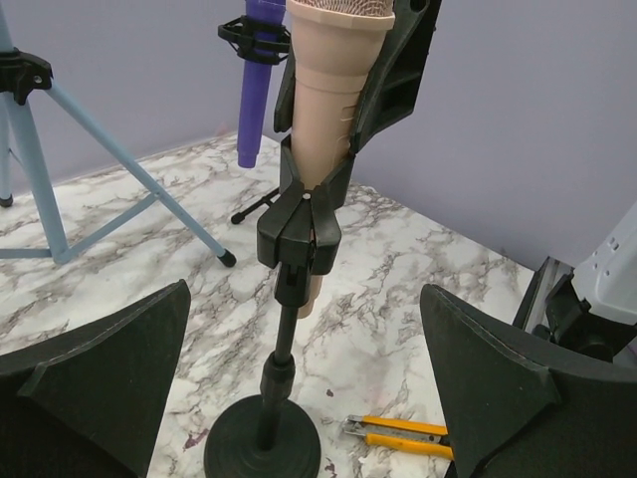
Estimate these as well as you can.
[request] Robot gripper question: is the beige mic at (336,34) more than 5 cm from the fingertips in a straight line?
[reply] yes
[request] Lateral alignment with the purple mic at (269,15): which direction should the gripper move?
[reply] left
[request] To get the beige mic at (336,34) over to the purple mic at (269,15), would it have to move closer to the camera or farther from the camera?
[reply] farther
